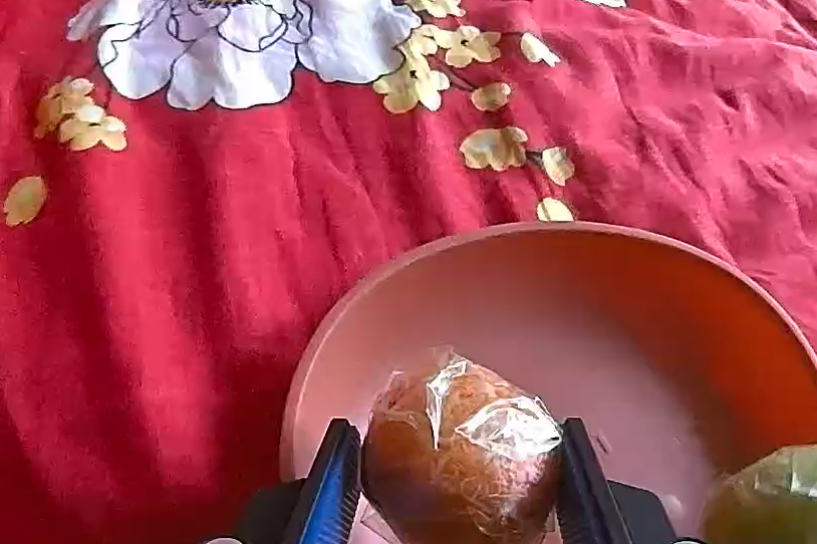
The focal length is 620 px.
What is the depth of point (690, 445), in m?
0.172
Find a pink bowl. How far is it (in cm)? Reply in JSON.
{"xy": [653, 293], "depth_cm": 18.2}
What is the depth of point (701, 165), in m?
0.234
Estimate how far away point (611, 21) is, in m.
0.280
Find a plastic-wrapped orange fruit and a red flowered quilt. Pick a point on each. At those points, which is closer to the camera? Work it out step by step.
Plastic-wrapped orange fruit: at (460, 474), depth ~ 10.0 cm
Red flowered quilt: at (51, 253), depth ~ 14.8 cm
Compare the depths: 10.0 < 14.8
Answer: plastic-wrapped orange fruit
